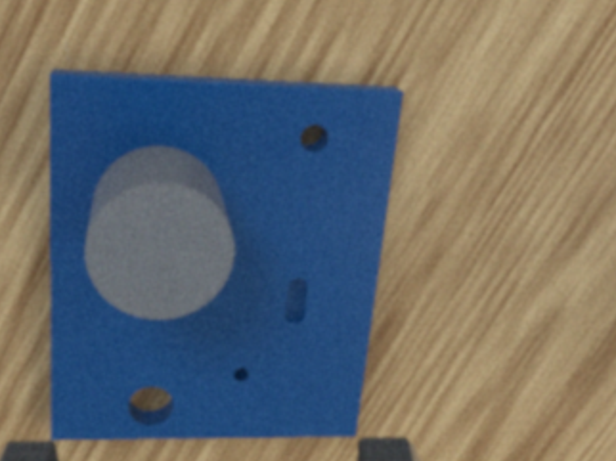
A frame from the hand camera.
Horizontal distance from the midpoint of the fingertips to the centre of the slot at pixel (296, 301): 0.07 meters
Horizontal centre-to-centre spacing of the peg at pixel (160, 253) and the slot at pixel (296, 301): 0.06 meters
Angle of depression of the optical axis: 66°
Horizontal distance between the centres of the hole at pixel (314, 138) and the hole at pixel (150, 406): 0.12 meters
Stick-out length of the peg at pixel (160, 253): 0.04 meters
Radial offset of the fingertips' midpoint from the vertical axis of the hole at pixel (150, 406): 0.09 meters
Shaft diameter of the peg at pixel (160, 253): 0.05 meters
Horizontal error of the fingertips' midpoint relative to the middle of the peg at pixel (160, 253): 0.01 meters
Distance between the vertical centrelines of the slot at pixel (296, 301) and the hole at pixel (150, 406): 0.07 meters
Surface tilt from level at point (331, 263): 0°
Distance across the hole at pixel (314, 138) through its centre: 0.01 meters
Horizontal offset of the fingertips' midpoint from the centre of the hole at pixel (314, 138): 0.05 meters
